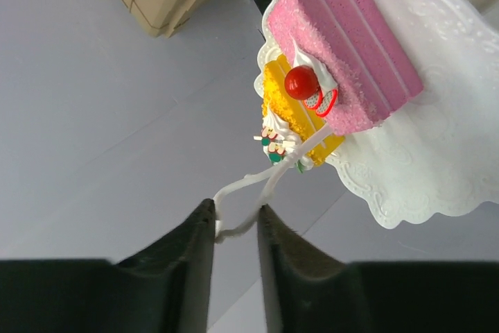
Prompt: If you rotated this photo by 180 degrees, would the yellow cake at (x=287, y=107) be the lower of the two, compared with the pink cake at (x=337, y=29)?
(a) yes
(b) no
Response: b

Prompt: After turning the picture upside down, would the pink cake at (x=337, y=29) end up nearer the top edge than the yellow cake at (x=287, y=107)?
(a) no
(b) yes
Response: a

